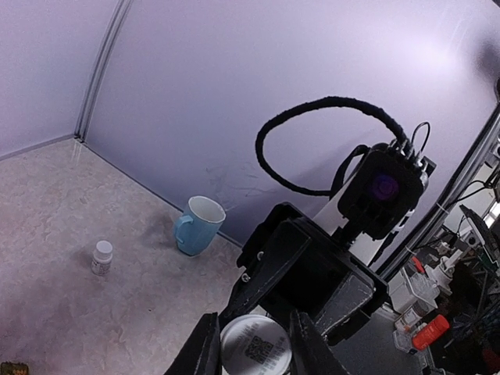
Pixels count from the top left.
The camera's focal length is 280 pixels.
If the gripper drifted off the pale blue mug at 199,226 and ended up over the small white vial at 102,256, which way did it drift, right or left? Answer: left
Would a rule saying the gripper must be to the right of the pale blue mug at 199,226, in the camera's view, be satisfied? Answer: yes
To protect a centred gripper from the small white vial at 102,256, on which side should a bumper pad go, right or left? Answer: left
